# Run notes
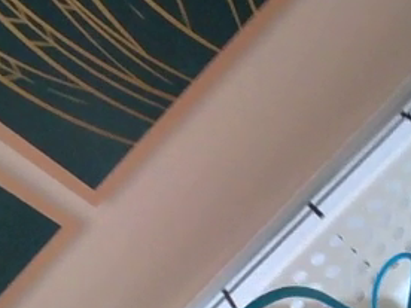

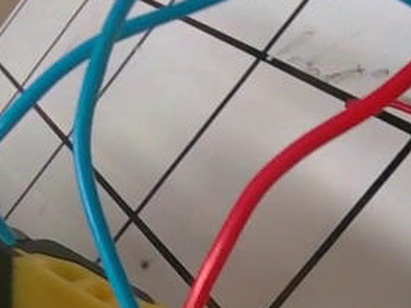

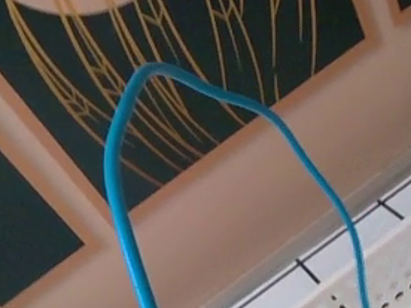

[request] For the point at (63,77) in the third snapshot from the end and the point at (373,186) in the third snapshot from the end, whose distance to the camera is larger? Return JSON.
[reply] {"value": "point at (63,77) in the third snapshot from the end"}
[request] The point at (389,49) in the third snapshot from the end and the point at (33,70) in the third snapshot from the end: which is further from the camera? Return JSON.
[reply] {"value": "point at (389,49) in the third snapshot from the end"}
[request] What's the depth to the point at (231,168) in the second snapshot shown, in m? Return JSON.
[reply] {"value_m": 0.267}
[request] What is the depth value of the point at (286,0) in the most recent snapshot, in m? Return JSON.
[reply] {"value_m": 0.567}
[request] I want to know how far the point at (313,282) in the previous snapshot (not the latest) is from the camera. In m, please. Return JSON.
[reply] {"value_m": 0.211}
